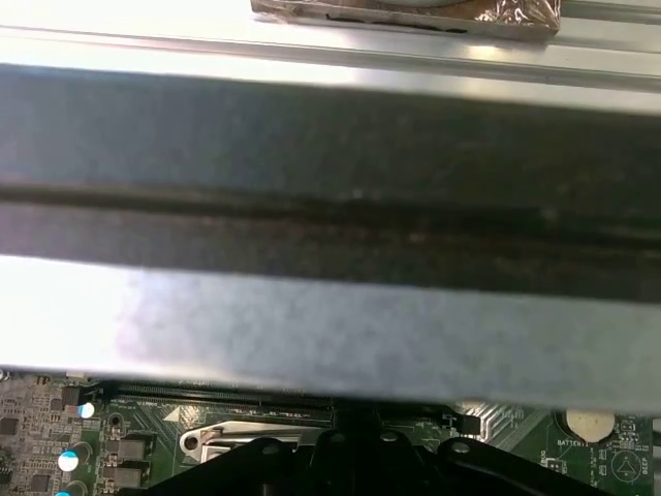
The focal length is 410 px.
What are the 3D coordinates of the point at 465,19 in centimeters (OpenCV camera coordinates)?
(7.1, -12.0, 20.9)

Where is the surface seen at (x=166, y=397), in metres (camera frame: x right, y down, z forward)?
(-0.065, 0.058, 0.164)

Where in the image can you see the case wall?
[331, 342]

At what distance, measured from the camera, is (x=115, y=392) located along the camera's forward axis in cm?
16.3

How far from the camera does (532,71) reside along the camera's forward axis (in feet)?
0.712

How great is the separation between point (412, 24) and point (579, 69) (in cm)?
9.3

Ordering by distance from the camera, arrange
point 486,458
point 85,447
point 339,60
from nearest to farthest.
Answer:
1. point 486,458
2. point 85,447
3. point 339,60

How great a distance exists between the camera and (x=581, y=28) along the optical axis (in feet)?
0.726

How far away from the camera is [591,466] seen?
167 mm

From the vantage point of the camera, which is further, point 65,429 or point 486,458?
point 65,429

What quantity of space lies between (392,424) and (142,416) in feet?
0.339

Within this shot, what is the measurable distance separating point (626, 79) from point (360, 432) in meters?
0.233

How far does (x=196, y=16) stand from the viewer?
216 millimetres

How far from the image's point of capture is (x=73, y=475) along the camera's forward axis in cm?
16.2

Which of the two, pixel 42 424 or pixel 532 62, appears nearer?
pixel 42 424

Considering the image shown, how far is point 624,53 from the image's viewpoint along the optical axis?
220 millimetres

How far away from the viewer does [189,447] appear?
0.164 meters

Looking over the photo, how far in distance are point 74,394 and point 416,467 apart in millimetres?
127
